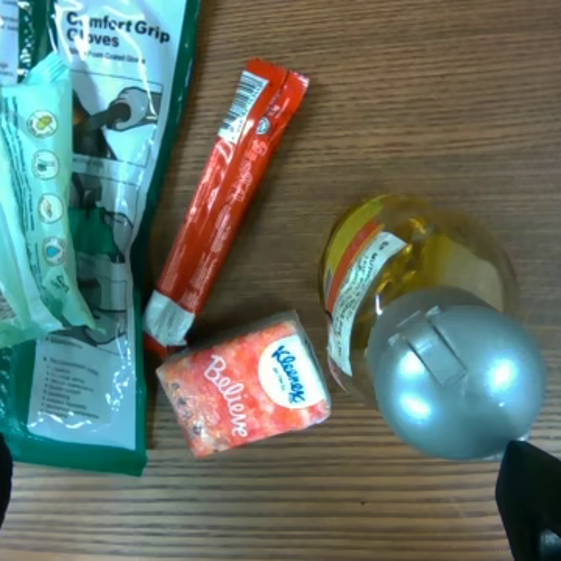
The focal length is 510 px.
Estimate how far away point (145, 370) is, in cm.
27.9
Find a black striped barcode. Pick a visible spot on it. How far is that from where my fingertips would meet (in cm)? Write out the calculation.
Where the fingertips would meet: at (252, 464), depth ~ 9.5 cm
Black striped barcode: at (253, 83), depth ~ 23.5 cm
Ahead = object depth - fingertip depth = 23.5 - 9.5 = 14.0 cm
Right of the fingertips ~ 0.0 cm
Down from the fingertips ~ -12.6 cm
Total distance = sqrt(ahead**2 + right**2 + down**2) = sqrt(14.0**2 + 0.0**2 + (-12.6)**2) = 18.8 cm
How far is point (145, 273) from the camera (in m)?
0.268
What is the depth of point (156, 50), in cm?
23.0
